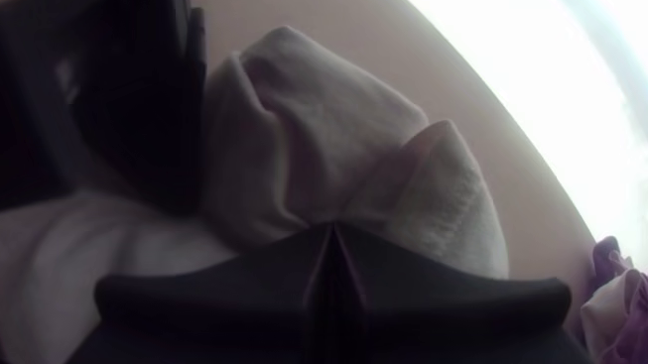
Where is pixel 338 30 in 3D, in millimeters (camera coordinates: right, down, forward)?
(11, -117, 246)

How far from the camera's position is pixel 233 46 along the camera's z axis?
7.46 inches

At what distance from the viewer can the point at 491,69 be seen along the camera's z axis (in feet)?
1.21

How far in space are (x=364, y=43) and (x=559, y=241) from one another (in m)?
0.28

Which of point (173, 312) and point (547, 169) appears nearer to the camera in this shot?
point (173, 312)

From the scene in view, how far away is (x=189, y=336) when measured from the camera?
0.04 metres

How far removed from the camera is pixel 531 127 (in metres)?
0.36

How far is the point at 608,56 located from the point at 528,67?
5.00 inches

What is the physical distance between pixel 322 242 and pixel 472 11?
44.9 centimetres

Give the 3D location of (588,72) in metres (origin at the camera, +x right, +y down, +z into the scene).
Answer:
(0.365, -0.138, 0.346)

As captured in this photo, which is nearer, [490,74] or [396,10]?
[396,10]

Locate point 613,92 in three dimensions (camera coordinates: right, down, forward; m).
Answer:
(0.406, -0.110, 0.336)

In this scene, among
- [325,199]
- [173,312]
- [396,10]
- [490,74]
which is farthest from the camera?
[490,74]

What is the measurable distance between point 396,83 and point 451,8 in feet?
0.82

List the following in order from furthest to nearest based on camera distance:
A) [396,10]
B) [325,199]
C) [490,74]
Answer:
[490,74], [396,10], [325,199]

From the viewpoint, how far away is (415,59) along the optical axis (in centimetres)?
28.2

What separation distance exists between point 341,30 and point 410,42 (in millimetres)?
81

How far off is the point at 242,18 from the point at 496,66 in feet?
1.11

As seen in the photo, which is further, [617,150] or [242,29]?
[617,150]

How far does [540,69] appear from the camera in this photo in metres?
0.39

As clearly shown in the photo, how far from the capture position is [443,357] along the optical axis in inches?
1.49

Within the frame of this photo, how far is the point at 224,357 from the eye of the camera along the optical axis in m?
0.04

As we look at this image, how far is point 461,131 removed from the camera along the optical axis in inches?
10.65
